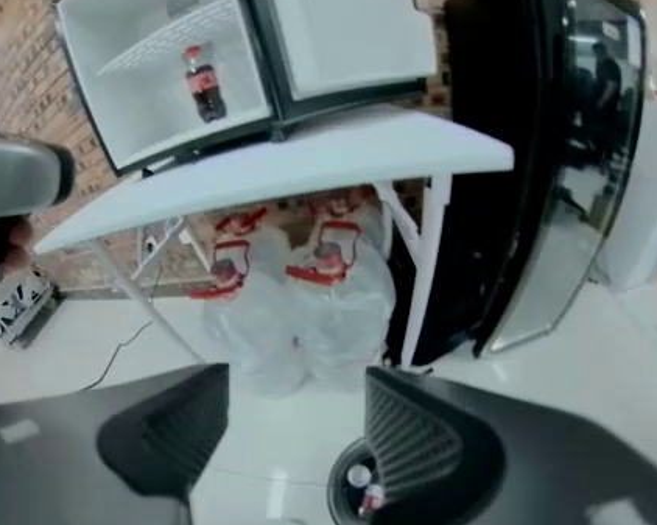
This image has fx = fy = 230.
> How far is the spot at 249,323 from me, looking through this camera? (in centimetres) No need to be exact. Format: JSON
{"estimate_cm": 53}
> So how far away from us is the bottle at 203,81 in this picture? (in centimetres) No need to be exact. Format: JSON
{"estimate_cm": 34}
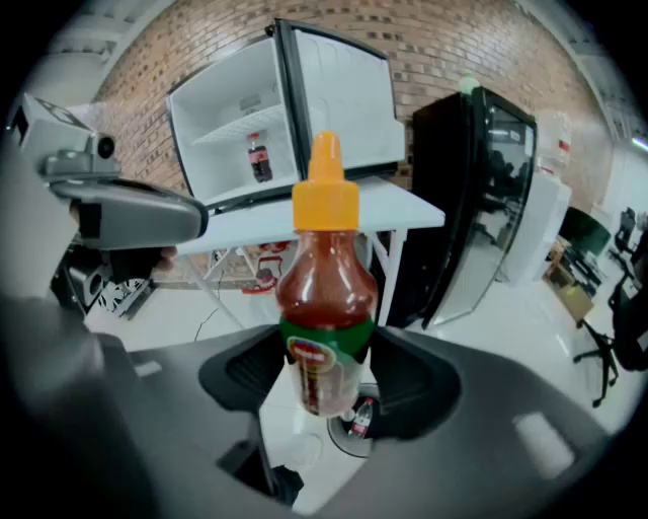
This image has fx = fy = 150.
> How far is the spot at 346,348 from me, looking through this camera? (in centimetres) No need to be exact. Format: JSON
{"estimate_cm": 7}
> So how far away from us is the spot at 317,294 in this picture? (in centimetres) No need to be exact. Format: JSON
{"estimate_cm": 6}
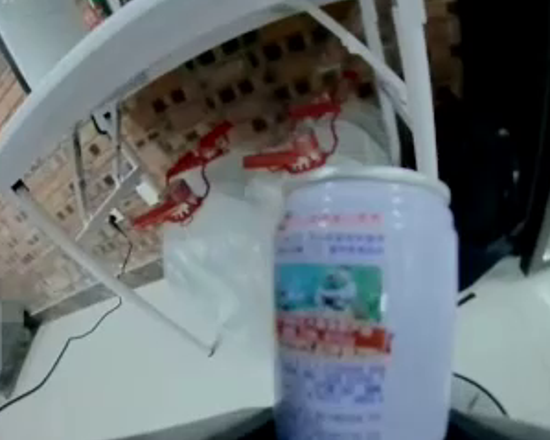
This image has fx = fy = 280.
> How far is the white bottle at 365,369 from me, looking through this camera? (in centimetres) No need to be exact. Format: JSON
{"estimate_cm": 5}
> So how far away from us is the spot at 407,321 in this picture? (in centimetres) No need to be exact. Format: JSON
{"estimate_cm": 5}
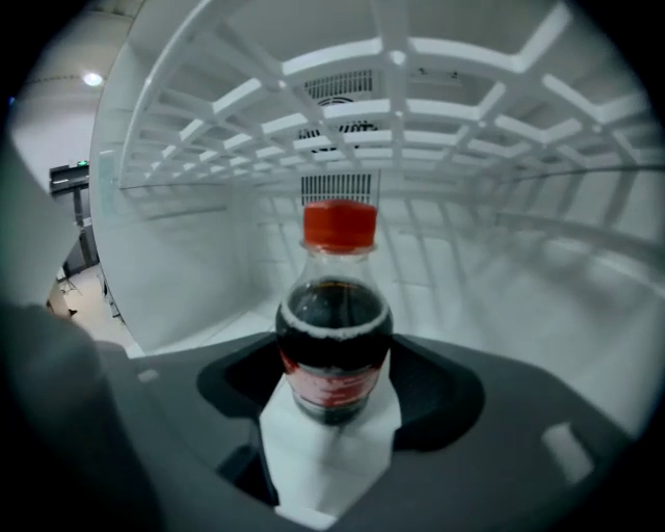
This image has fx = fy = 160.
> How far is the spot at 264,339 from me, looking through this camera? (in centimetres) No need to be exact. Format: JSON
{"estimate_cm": 7}
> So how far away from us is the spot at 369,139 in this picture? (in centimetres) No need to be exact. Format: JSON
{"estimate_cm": 8}
